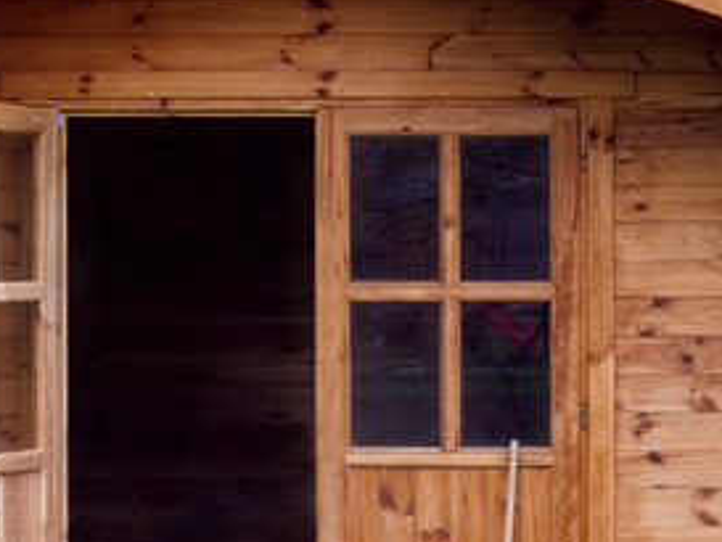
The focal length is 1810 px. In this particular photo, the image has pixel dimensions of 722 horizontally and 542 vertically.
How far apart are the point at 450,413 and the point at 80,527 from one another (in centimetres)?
355

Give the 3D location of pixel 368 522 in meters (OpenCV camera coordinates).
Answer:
(0.03, 0.81, 5.82)

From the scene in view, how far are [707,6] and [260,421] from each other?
163 inches

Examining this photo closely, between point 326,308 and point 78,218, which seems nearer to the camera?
point 326,308

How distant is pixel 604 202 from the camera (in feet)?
19.1

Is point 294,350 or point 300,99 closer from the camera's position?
point 300,99

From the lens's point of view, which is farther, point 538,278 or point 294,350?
point 294,350

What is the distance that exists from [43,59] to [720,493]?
2599 millimetres

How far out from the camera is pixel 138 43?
5844 millimetres

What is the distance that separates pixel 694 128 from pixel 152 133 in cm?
376

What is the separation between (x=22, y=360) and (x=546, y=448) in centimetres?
170

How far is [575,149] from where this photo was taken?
583cm

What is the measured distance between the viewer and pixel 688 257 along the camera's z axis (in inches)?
230

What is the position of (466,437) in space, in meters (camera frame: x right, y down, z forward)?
(0.34, 0.54, 5.82)

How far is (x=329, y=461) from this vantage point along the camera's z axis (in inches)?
228

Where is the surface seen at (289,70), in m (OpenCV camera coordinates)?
(-0.23, -0.65, 5.83)

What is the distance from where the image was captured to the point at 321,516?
228 inches

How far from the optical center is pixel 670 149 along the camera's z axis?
586 centimetres

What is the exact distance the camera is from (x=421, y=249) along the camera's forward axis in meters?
5.79

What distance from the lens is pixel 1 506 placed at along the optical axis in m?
5.58

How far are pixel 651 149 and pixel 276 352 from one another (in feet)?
11.4
